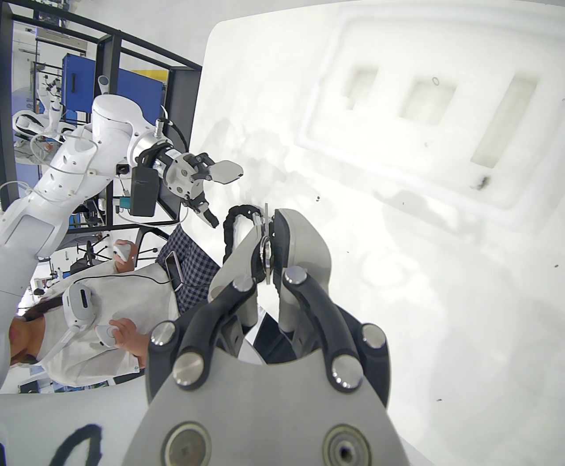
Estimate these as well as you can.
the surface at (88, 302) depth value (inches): 25
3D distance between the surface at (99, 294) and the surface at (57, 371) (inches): 10
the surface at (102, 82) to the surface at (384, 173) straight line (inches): 43
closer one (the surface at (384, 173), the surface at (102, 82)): surface at (384, 173)
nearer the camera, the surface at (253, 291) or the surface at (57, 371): surface at (253, 291)
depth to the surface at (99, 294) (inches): 28
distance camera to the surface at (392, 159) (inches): 11
